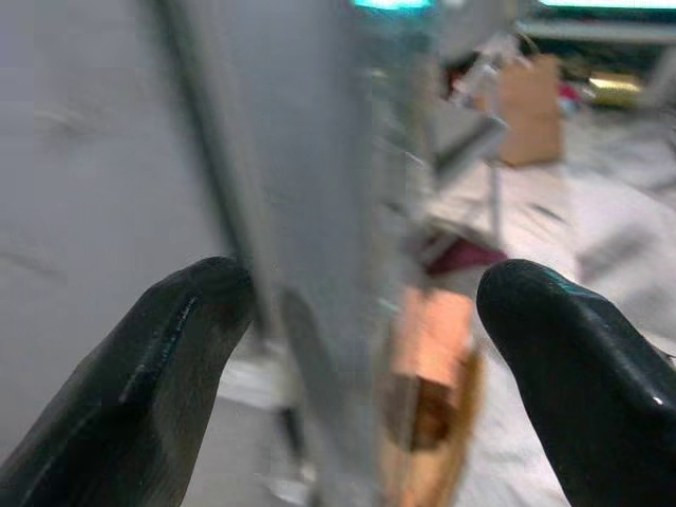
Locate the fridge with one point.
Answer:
(316,211)

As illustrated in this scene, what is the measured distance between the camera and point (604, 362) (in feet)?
0.204

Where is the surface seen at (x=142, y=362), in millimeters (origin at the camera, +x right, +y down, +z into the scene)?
(-28, 16, 61)

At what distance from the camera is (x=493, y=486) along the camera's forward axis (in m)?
0.762

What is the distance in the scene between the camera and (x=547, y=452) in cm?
7.9

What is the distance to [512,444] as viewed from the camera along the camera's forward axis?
0.805 metres

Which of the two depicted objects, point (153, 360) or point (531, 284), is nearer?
point (153, 360)

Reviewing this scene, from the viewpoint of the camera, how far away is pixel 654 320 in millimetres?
947

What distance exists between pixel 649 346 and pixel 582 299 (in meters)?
0.012

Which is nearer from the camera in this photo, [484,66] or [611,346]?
[611,346]

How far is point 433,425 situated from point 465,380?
0.118 metres

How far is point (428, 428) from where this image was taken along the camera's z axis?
794 mm

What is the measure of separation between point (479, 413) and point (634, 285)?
1.709 feet

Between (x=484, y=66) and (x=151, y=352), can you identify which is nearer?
(x=151, y=352)

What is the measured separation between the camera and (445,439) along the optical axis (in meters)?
0.790

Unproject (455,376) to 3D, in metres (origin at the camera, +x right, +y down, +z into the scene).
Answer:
(0.191, 0.207, 0.712)

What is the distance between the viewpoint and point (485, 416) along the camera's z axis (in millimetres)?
837

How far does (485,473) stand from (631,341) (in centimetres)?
84.3
